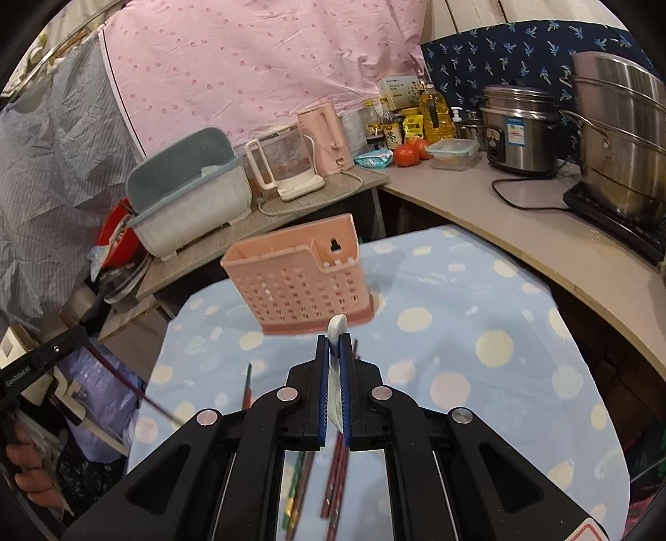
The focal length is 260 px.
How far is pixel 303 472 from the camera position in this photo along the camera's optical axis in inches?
8.73

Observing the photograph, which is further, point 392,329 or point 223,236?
point 223,236

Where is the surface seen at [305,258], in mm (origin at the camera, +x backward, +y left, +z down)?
(-312, 36, -27)

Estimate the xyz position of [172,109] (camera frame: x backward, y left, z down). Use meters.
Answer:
(-0.637, 0.587, -0.614)

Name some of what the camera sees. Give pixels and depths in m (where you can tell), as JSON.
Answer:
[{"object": "pink kettle", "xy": [327, 137], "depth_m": 0.748}, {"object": "chopstick", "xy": [137, 390]}, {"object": "steel steamer pot", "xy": [620, 137]}, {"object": "white ceramic spoon", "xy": [336, 326]}, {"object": "blue spotted cloth", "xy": [479, 332], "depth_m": 0.299}, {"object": "pink perforated utensil holder", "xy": [299, 282], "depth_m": 0.338}]

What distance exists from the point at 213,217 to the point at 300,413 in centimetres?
73.8

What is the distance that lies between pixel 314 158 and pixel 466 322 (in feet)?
2.33

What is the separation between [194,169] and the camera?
0.77m

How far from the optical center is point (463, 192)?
0.55 metres

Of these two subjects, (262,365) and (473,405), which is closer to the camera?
(473,405)

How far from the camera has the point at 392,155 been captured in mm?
797

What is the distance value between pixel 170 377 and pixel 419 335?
43.2 cm

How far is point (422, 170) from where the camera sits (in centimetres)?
72.9

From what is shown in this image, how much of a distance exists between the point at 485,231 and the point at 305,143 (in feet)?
2.03

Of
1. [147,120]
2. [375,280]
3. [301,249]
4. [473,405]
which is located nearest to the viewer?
[473,405]

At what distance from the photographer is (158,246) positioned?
2.121 ft

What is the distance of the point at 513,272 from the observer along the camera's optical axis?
14.27 inches

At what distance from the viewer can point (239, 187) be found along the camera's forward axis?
67.7 centimetres
